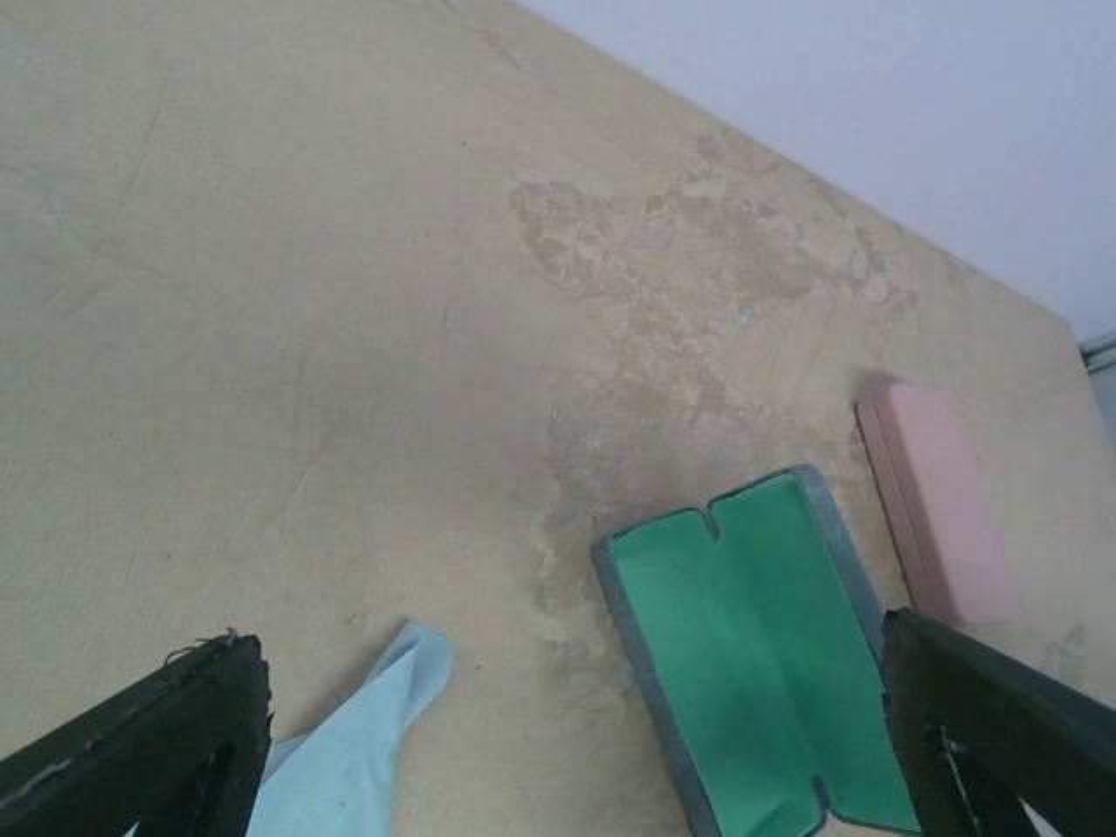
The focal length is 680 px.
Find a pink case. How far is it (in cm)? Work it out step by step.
Position in the image: (919, 452)
Edge pixels: (901, 385), (973, 623)
Size in pixels = √((973 - 901)² + (623 - 385)²) = 249 px
Actual size ≈ 15.9 cm
Depth = focal length × actual size / size in pixels = 680 × 15.9 / 249 = 43.4 cm
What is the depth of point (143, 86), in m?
0.309
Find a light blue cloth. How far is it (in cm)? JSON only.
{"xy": [326, 776], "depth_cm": 23.9}
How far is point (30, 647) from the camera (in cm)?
21.5
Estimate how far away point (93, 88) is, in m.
0.297
